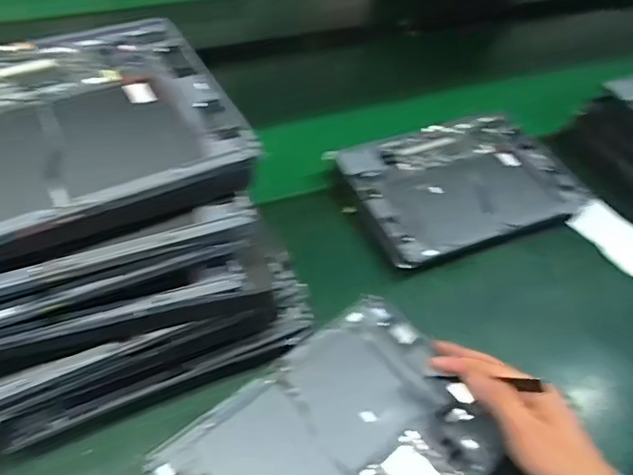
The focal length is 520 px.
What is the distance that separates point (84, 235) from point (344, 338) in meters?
0.25

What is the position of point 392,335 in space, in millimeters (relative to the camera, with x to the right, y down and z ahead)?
(67, 89, 479)

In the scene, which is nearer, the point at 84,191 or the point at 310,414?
the point at 84,191

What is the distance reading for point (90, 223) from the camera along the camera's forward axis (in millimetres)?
294

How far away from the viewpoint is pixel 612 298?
55.7 centimetres

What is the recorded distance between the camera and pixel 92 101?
33.6 cm

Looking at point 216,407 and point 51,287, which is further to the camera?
point 216,407

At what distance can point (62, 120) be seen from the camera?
31.9cm

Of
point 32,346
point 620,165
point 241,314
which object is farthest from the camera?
point 620,165

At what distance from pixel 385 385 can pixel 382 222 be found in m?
0.17

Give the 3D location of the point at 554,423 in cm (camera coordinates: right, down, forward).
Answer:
(16.5, 13.1, 38.4)

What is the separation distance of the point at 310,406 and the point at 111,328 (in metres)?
0.18

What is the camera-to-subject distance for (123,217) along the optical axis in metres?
0.30

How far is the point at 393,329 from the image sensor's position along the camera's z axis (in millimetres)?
483

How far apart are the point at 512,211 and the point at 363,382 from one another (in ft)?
0.90

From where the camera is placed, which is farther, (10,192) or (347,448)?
(347,448)

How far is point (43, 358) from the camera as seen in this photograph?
1.077 ft

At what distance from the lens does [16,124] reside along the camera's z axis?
308 millimetres

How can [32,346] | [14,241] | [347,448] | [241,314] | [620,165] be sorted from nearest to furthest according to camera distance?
1. [14,241]
2. [32,346]
3. [241,314]
4. [347,448]
5. [620,165]

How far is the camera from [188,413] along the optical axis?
15.94 inches

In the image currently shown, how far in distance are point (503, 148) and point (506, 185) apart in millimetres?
62

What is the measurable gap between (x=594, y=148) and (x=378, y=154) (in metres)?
0.28

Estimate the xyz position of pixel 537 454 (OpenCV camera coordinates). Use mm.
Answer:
(153, 152, 381)
